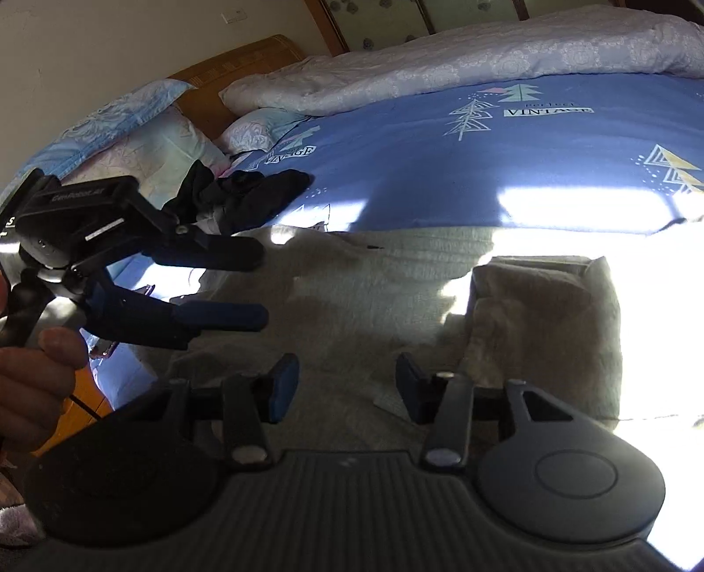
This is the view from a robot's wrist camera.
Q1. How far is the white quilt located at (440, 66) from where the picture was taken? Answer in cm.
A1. 73.6 cm

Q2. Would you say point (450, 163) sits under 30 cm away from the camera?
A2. no

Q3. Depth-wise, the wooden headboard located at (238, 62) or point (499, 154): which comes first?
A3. point (499, 154)

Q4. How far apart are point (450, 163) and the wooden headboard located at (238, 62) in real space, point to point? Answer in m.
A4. 1.500 m

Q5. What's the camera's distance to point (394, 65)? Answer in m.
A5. 1.025 m

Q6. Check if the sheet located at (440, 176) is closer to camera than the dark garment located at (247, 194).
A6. yes

